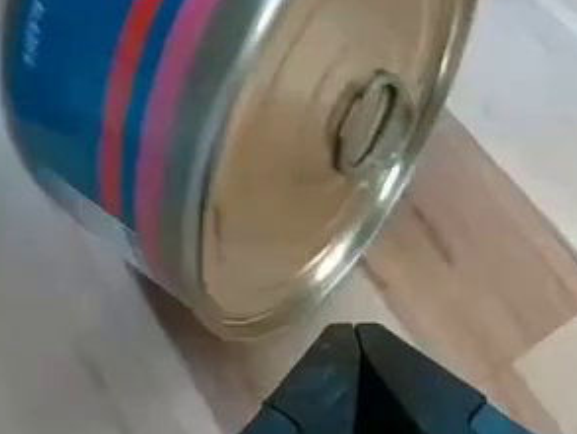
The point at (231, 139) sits 7.8 centimetres from the camera.
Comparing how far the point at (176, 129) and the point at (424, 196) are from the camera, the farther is the point at (424, 196).
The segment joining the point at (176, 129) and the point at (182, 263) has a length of 1.9 centimetres.
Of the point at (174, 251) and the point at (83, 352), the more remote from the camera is the point at (83, 352).
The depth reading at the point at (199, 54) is 7.6 centimetres.
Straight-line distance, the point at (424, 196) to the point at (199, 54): 8.9 centimetres.
